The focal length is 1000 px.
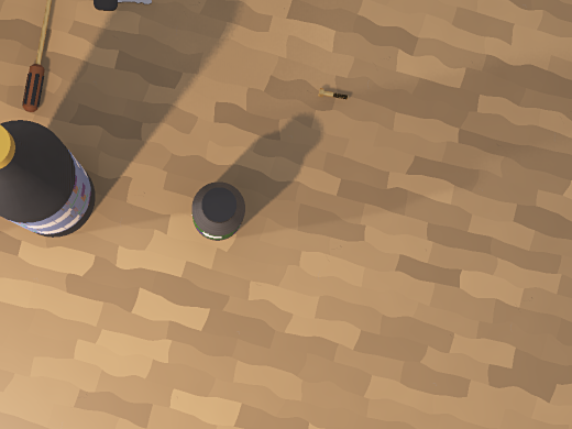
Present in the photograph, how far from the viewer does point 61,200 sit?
778 mm

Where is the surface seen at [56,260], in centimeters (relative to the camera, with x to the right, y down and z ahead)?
(-21.5, 4.3, 94.4)

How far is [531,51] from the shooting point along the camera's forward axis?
3.292 feet

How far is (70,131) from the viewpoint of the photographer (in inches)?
37.69

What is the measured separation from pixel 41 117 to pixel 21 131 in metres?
0.225

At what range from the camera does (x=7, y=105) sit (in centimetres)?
95.5

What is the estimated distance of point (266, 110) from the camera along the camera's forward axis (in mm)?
975

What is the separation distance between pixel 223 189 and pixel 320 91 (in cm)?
17.2

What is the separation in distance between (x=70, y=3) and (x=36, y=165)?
297 millimetres

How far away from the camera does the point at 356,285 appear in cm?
96.5

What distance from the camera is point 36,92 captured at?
945 millimetres

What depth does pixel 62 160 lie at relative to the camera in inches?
29.90

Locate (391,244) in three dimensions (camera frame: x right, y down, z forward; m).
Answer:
(0.102, 0.029, 0.972)

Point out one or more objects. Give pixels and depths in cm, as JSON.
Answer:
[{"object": "bottle", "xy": [218, 210], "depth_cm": 86.0}, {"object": "screwdriver", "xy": [36, 67], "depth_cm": 94.6}]

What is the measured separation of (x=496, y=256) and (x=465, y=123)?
5.31 inches
